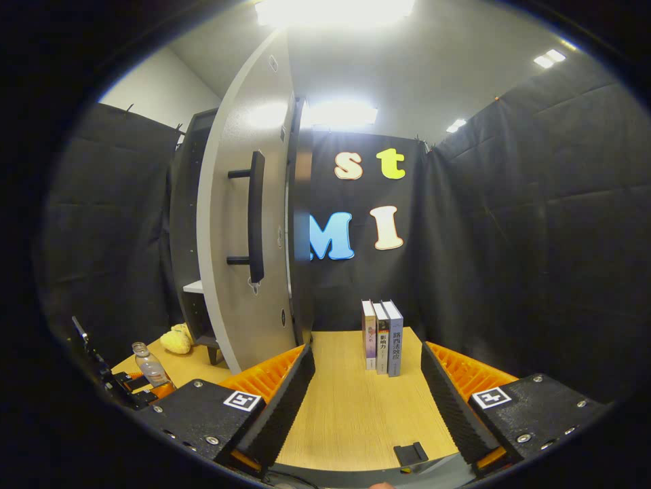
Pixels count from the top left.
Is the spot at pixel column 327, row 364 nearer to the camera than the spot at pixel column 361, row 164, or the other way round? The spot at pixel column 327, row 364
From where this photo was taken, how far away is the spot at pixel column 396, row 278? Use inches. 45.1 inches
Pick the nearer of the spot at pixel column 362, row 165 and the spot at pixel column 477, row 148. The spot at pixel column 477, row 148
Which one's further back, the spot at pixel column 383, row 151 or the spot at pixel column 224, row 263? The spot at pixel column 383, row 151
